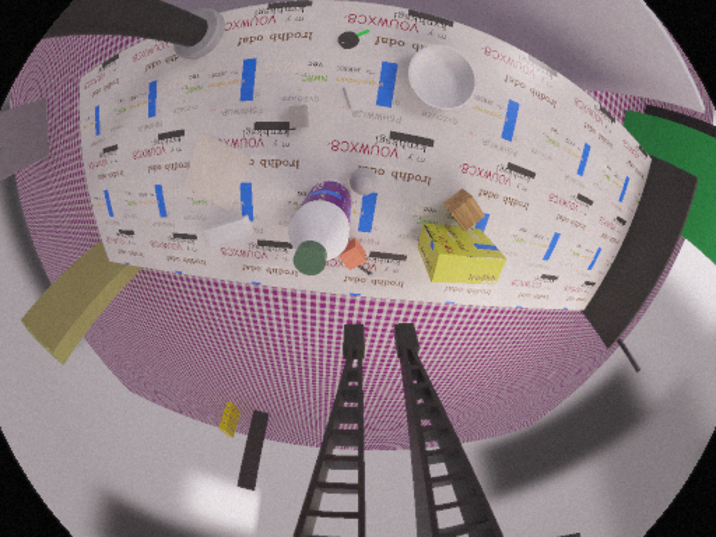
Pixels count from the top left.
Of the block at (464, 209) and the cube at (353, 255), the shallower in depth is the block.
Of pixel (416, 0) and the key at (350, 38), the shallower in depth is the key at (350, 38).
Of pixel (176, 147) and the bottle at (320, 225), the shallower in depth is the bottle at (320, 225).
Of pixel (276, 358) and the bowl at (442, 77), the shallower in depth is the bowl at (442, 77).
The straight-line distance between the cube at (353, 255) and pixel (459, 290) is 237 mm.
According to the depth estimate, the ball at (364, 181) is 309 mm from the camera.
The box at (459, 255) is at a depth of 303 mm.
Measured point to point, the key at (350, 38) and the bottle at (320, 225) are 268 mm apart.
